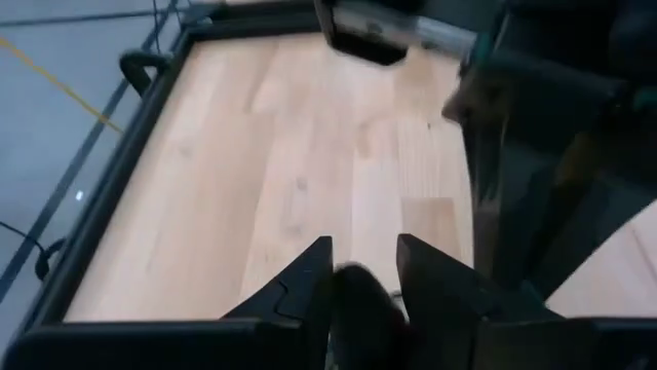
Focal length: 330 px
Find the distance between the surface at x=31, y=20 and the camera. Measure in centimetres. About 254.8 cm.
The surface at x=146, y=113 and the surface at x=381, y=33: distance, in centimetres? About 38.6 cm.
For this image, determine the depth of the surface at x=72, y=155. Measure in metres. About 1.651 m.
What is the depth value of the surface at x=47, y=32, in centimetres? About 240.8 cm.
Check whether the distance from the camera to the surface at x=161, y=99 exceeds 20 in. Nope.
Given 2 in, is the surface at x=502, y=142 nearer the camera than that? Nope.
